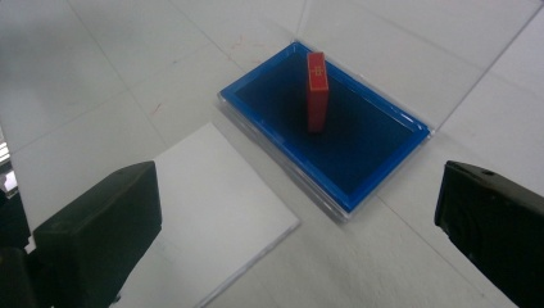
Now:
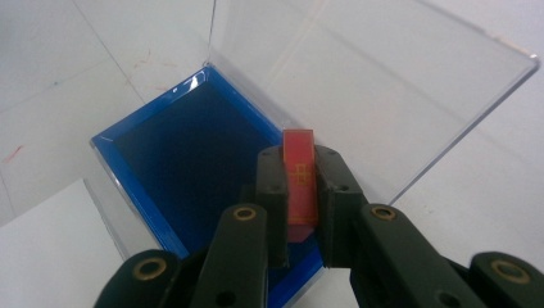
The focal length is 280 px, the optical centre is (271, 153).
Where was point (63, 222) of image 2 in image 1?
[203, 149]
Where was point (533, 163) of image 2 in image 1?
out of view
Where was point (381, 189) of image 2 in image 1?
[433, 121]
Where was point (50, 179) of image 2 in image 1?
[186, 123]
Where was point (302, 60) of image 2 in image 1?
[361, 38]
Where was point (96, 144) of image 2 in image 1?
[223, 95]
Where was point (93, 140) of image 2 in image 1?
[220, 93]
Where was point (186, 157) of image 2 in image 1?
[291, 100]
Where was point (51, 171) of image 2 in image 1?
[186, 119]
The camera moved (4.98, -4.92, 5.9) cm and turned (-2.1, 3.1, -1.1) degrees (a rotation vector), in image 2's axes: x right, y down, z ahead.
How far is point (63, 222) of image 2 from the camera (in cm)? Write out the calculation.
In image 1: (203, 149)
Lens distortion: small
With the camera's turn undone = (203, 149) rotated by (2.1, -3.1, 1.1) degrees = (187, 137)
Disparity in x = 187 - 63 = 124 px
Pixels from centre = 187 - 271 = -84 px
Depth = (focal length * move right - pixels from centre * move ahead) / disparity = (280 * 4.98 - (-84) * 5.9) / 124 = (1394.4 - (-495.6)) / 124 = 1890 / 124 = 15.2 cm
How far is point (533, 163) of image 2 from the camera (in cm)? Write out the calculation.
In image 1: out of view, so can't triangulate
Depth by eye ~ 15.9 cm
